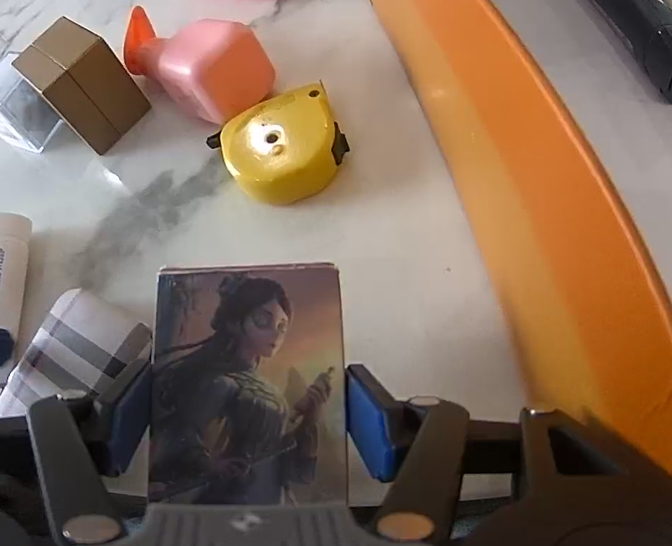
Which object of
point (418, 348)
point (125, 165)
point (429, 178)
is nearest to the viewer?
point (418, 348)

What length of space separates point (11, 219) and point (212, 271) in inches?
6.70

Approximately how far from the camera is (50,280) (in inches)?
9.92

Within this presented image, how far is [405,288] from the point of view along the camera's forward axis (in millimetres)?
211

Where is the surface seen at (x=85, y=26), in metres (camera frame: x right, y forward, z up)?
(-0.190, 0.353, 0.194)

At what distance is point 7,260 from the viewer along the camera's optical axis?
0.237 m

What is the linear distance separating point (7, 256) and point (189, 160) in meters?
0.108

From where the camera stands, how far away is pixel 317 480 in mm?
124

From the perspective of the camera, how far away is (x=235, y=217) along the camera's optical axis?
9.53 inches

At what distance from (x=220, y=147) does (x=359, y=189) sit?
0.077 metres

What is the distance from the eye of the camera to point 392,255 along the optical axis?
218mm

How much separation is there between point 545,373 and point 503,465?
78 mm

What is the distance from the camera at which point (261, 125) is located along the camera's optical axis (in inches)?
9.12

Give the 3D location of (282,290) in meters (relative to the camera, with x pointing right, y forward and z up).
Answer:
(-0.014, 0.143, -0.005)

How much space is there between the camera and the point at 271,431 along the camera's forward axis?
12.8 cm

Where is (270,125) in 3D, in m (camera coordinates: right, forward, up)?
(-0.028, 0.231, 0.065)

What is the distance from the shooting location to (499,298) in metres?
0.197

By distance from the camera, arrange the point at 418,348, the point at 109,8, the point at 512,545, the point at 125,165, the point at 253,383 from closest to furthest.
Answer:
1. the point at 512,545
2. the point at 253,383
3. the point at 418,348
4. the point at 125,165
5. the point at 109,8

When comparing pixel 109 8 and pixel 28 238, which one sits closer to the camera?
pixel 28 238

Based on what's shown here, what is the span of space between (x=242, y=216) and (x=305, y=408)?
0.130 m

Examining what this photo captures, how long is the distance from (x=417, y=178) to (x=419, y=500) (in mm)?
181

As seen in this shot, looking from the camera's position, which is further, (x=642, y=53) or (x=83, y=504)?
(x=642, y=53)

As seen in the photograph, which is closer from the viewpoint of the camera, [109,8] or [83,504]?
[83,504]
